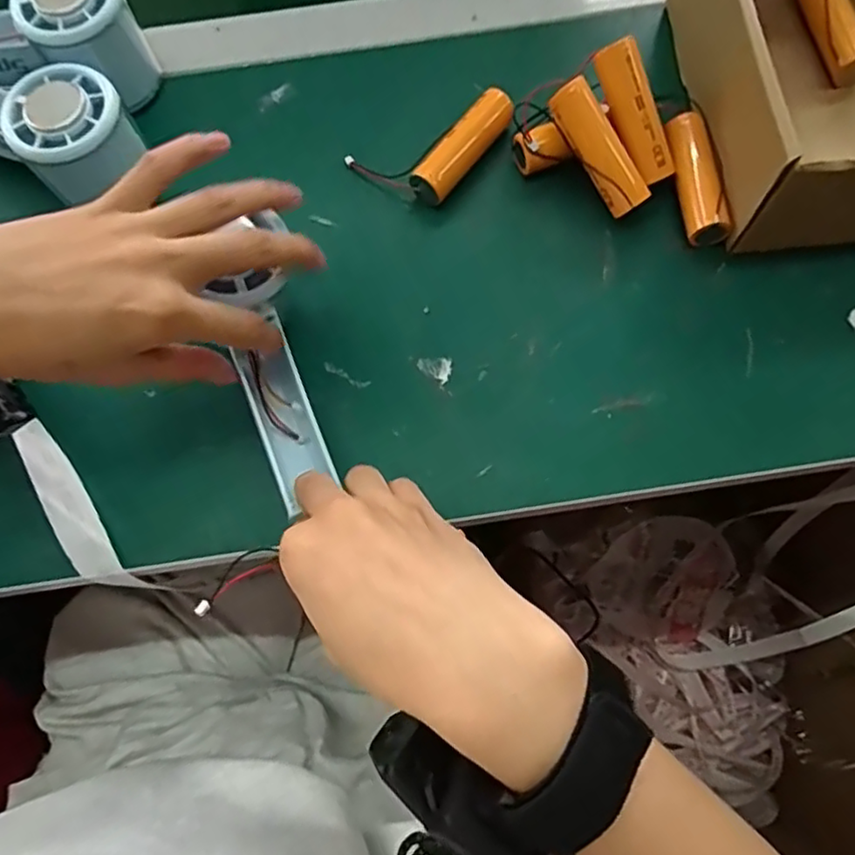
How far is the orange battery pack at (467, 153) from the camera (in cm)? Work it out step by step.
Edges: (507, 94), (418, 195)
Real size ≈ 7.6 cm
Size in pixels = √((507 - 418)² + (195 - 94)²) = 135 px
Focal length ≈ 640 px
Distance = focal length × real size / size in pixels = 640 × 7.6 / 135 = 36.0 cm
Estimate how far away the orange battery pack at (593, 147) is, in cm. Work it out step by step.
Edges: (562, 85), (633, 208)
Real size ≈ 7.4 cm
Size in pixels = √((633 - 562)² + (208 - 85)²) = 142 px
Distance = focal length × real size / size in pixels = 640 × 7.4 / 142 = 33.4 cm
